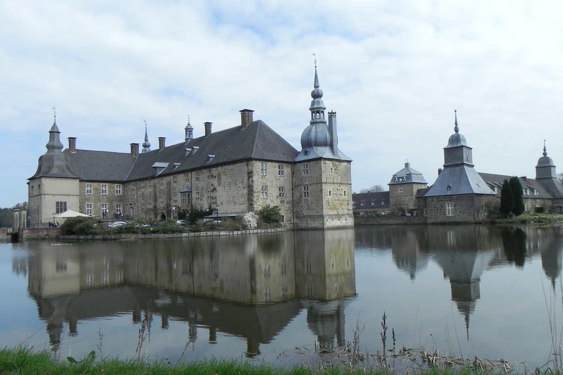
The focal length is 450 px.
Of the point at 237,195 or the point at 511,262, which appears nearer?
the point at 511,262

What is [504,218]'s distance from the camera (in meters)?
37.2

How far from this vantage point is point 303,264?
1334 centimetres

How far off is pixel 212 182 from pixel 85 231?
502 inches

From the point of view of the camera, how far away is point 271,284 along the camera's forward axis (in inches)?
391

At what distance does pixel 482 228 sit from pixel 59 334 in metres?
30.6

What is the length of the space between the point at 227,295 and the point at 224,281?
173cm

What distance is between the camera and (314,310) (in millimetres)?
7545

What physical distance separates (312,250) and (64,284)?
943 centimetres

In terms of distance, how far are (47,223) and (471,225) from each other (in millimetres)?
38579

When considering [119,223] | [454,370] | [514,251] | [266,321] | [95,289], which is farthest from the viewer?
[119,223]

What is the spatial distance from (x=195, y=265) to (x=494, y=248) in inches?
424

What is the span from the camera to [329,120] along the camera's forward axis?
40447 mm

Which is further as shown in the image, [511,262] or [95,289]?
[511,262]

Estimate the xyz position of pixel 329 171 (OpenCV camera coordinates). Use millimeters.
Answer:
(4132, -1385, 38602)

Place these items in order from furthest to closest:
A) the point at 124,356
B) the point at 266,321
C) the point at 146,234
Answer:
the point at 146,234, the point at 266,321, the point at 124,356

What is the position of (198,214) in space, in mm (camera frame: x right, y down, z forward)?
(-7359, 2378, 39809)

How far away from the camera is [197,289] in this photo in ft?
31.3

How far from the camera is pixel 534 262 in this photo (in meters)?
12.1

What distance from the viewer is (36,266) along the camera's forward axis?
48.8 feet

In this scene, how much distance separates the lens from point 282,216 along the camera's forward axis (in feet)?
124

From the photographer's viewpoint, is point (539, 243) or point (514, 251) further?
point (539, 243)

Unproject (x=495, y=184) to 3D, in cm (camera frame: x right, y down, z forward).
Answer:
(2439, -36, 5090)
